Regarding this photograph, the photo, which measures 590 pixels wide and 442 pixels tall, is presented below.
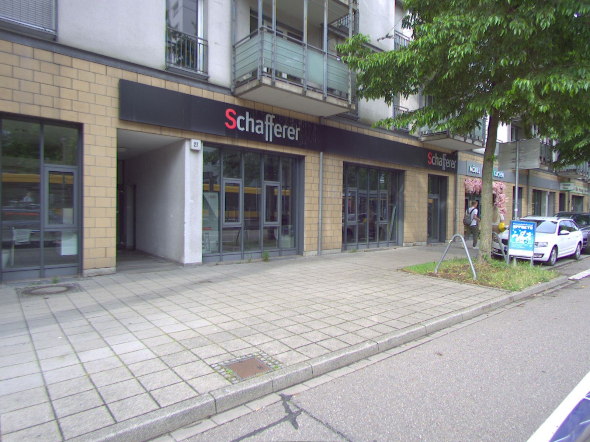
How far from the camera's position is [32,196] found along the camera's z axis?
7150 mm

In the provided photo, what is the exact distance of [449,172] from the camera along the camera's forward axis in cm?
1650

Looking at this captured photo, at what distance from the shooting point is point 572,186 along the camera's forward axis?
27124 millimetres

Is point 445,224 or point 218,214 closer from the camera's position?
point 218,214

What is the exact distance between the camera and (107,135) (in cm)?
758

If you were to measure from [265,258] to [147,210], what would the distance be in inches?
154

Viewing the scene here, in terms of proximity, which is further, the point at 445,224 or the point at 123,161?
the point at 445,224

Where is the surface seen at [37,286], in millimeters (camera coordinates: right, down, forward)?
(-4474, 1098, 6455)

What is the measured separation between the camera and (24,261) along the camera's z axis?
7.11m

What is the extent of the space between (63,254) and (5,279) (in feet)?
3.41

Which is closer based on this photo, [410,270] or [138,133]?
[138,133]

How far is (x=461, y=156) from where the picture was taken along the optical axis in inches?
677

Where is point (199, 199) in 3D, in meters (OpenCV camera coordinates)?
(-2.74, -0.59, 10.58)

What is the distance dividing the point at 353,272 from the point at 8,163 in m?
8.72

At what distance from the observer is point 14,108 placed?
6.61m

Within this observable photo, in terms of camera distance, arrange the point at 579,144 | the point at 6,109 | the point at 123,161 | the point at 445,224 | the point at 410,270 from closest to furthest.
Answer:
the point at 6,109 → the point at 410,270 → the point at 123,161 → the point at 445,224 → the point at 579,144

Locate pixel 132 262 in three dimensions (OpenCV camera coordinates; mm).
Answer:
(-4063, 1009, 9277)

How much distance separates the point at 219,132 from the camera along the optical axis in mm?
9029

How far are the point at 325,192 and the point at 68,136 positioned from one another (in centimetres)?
703

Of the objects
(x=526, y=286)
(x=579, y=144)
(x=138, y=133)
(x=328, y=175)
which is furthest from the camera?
(x=579, y=144)

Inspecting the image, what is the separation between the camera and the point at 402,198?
14672 millimetres

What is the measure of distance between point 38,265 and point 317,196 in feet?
23.7

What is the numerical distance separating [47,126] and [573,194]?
3515 centimetres
